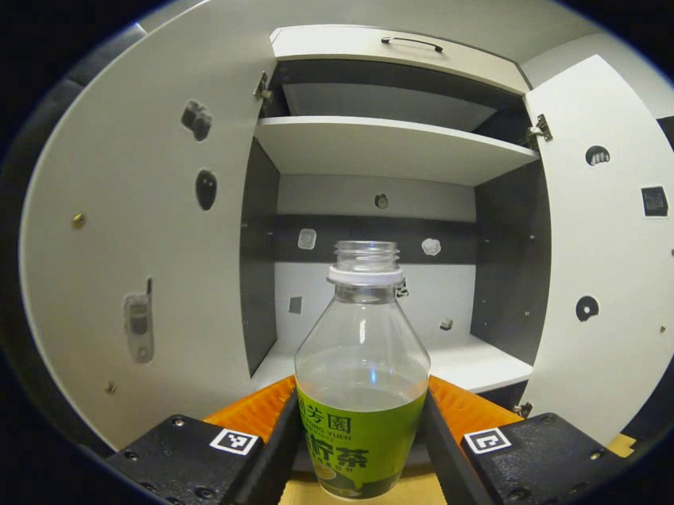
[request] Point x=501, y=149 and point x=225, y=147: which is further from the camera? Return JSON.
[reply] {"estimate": "point x=501, y=149"}
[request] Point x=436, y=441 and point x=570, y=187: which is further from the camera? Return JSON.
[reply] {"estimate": "point x=570, y=187"}
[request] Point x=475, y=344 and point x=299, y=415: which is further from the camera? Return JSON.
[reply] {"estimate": "point x=475, y=344"}
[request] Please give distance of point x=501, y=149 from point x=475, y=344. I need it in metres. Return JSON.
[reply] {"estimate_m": 0.459}
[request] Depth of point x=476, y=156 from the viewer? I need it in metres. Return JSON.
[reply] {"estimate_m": 0.372}
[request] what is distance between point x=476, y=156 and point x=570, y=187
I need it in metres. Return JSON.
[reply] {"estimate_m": 0.182}
